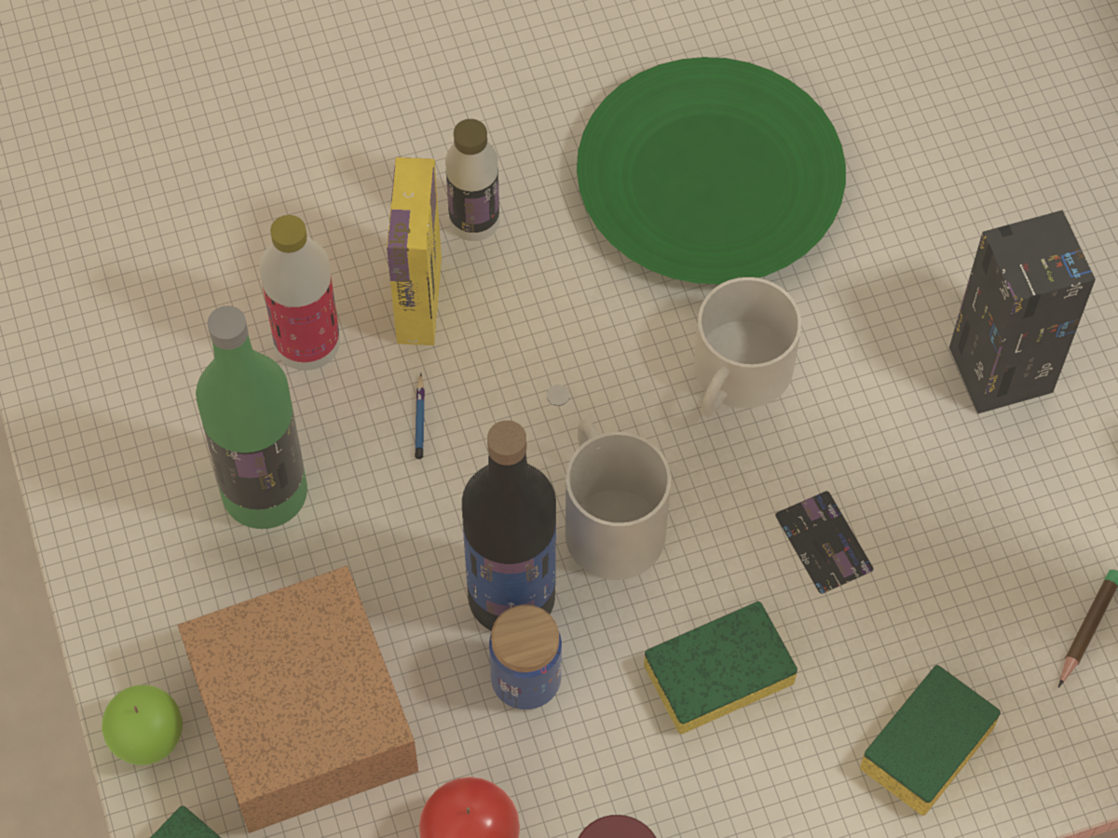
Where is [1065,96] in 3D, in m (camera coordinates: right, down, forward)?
(0.486, -0.310, 2.459)

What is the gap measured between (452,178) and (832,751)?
2.004 feet

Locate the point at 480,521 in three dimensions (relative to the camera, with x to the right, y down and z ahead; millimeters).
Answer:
(-62, 82, 2030)

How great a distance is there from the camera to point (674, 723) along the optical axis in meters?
2.161

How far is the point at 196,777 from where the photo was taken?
2.141 metres

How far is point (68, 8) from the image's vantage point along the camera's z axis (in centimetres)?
250.1

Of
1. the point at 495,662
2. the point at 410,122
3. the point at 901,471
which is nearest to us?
the point at 495,662

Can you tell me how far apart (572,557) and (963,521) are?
1.134ft

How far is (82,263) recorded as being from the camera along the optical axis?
236.9 centimetres

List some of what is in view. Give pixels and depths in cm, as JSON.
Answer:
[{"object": "pencil", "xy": [419, 419], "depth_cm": 228.8}, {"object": "bottle", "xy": [472, 182], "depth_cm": 229.2}]

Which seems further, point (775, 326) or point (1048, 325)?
point (775, 326)

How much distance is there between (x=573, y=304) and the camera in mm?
2351

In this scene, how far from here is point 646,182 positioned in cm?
240.8

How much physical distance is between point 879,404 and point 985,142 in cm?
30.4

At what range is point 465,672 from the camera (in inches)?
86.00

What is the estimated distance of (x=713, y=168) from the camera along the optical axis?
2415mm

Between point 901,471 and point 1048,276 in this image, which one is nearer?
point 1048,276

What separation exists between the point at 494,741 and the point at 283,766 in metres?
0.191
